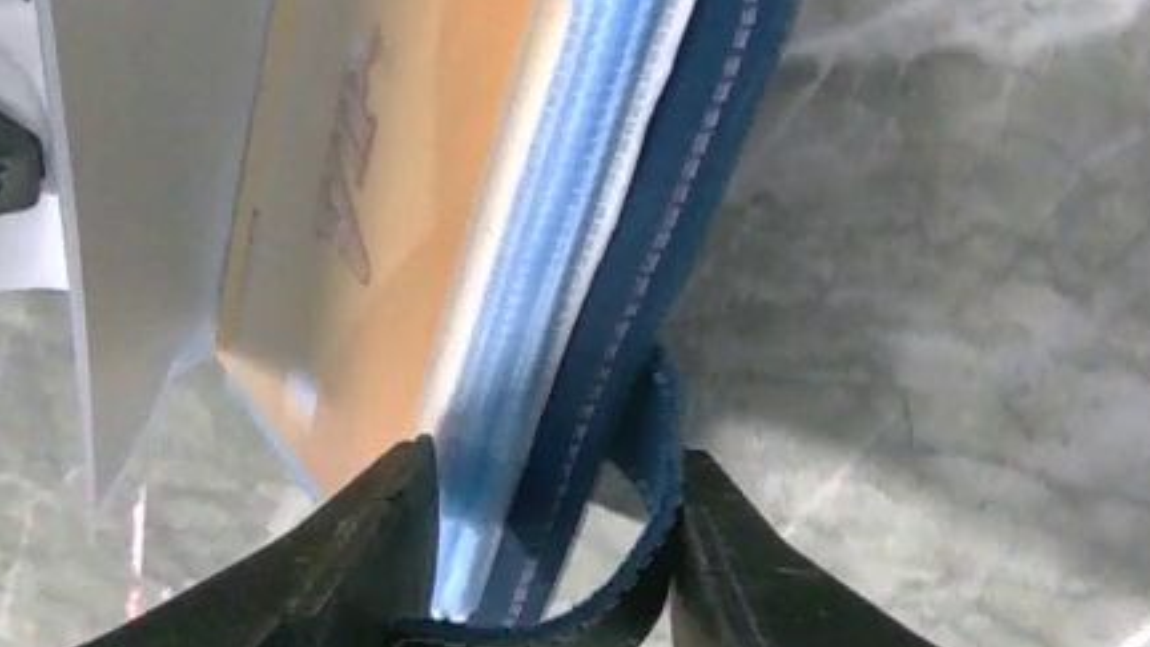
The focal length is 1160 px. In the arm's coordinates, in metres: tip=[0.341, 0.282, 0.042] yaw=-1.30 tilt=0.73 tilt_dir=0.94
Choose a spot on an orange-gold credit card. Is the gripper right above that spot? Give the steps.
Orange-gold credit card: at (419, 11)
Going straight down, the gripper lands at: (548, 470)
Error right in the picture ≈ -0.017 m
Error up in the picture ≈ 0.057 m
Picture right, in the arm's axes = (cos(yaw), sin(yaw)) = (cos(-1.30), sin(-1.30)) = (0.267, -0.964)
Picture up, in the arm's axes = (-sin(yaw), cos(yaw)) = (0.964, 0.267)
Move = error right × picture right + error up × picture up = -0.017 × (0.267, -0.964) + 0.057 × (0.964, 0.267) = (0.050, 0.032) m
Goal = tip + move = (0.341, 0.282) + (0.050, 0.032) = (0.391, 0.314) m
Distance to move = √(0.050² + 0.032²) = 0.059 m
Lined up (within 0.02 m)? 0.059 ≥ 0.02, so no
